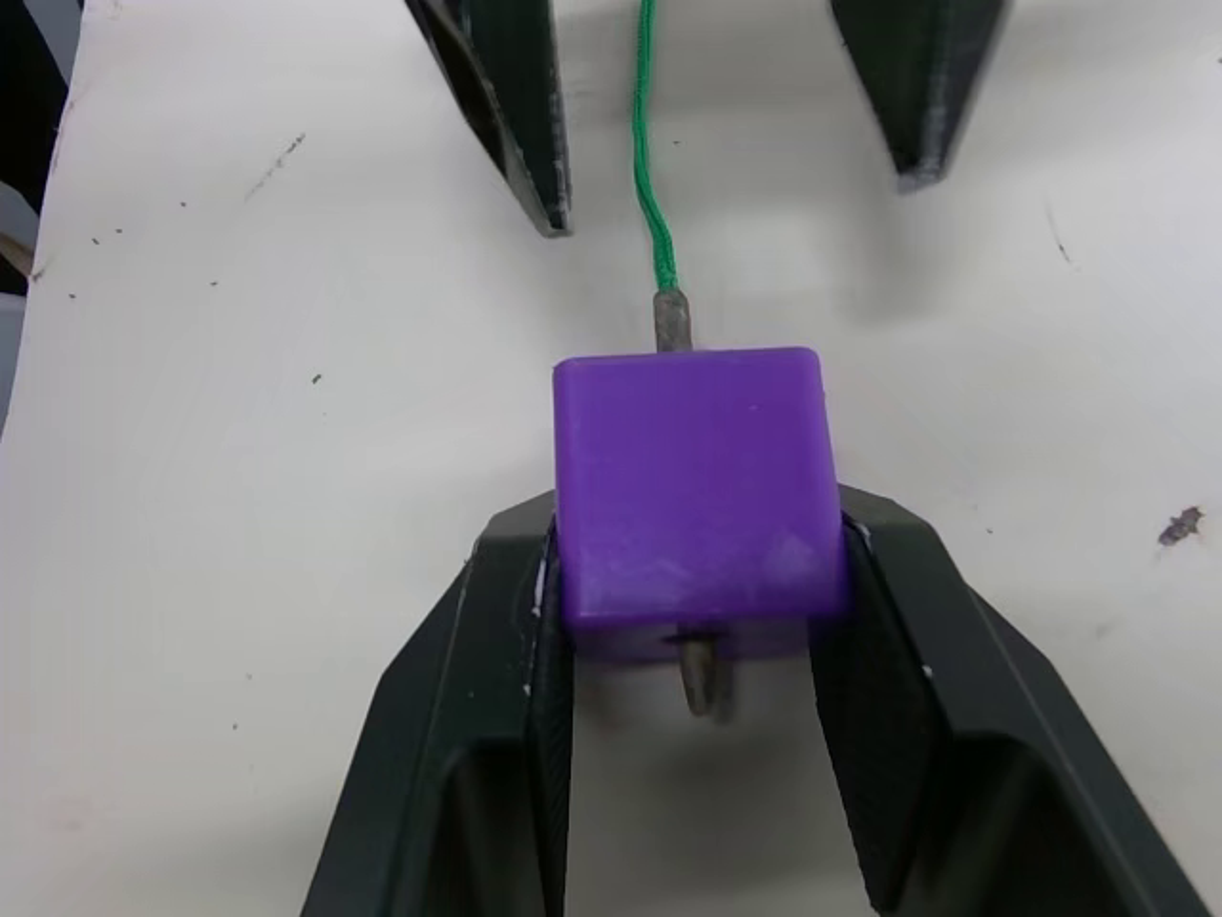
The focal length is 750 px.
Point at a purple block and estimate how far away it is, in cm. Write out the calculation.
Position in the image: (697, 501)
Opposite edges: (559, 512), (837, 498)
Span in pixels = sqrt((837 - 559)**2 + (512 - 498)**2) = 278 px
Actual span ~ 2.8 cm
Distance from the camera = focal length * actual span / span in pixels = 750 * 2.8 / 278 = 7.6 cm
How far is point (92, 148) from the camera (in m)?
0.136
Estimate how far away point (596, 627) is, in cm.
7.2
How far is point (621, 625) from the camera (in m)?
0.072
